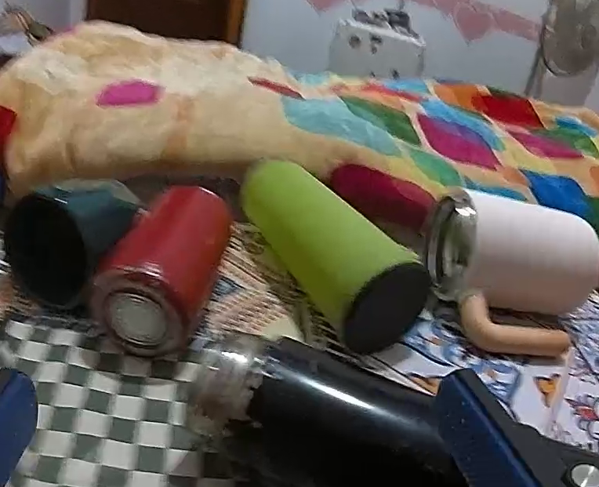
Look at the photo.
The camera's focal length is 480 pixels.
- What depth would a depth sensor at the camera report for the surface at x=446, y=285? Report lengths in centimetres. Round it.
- 34 cm
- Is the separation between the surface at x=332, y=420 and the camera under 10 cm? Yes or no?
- no
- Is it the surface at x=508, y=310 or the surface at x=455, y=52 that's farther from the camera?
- the surface at x=455, y=52
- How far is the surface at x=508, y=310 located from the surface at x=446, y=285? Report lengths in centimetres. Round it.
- 8 cm
